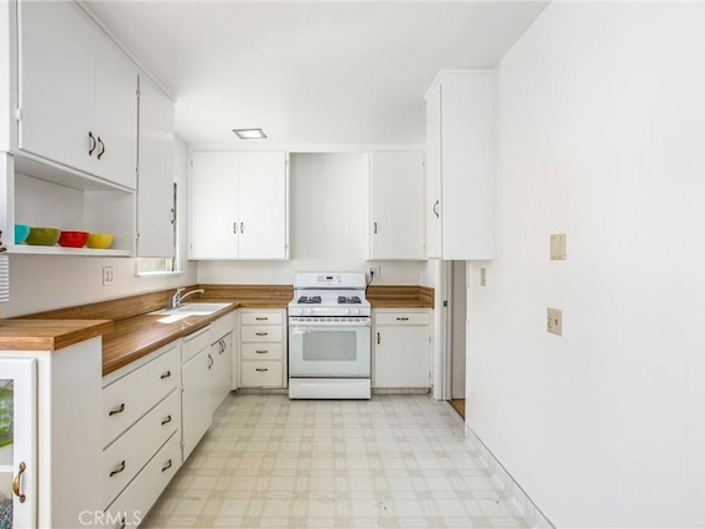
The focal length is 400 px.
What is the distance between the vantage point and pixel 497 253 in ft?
7.49

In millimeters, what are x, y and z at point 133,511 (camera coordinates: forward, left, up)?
(1724, 957, -1074)

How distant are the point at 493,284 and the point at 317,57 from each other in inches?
63.7

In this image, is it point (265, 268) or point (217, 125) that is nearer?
point (217, 125)

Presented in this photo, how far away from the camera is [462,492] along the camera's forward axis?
222cm

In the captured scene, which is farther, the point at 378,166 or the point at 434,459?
the point at 378,166

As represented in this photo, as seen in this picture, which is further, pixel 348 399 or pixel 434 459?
pixel 348 399

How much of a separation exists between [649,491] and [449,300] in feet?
8.32

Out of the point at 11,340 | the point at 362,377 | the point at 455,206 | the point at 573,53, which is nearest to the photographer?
the point at 11,340

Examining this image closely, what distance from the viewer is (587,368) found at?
4.92ft

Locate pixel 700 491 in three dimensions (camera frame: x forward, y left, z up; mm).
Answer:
(1028, -893, -582)

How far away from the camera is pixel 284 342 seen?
3819mm

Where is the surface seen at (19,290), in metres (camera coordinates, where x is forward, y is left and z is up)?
(1.77, 1.49, -0.12)

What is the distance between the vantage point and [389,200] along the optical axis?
155 inches

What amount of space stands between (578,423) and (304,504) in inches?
55.8

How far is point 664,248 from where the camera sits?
44.9 inches

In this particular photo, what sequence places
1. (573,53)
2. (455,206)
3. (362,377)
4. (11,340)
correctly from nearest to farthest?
(11,340), (573,53), (455,206), (362,377)

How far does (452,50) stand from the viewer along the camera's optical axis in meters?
2.11

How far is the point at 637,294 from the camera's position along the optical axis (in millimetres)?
1244

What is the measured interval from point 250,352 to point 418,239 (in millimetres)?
1968

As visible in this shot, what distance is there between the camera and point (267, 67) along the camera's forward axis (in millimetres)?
2275

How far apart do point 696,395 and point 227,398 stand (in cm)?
347

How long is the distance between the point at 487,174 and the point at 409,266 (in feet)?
6.69
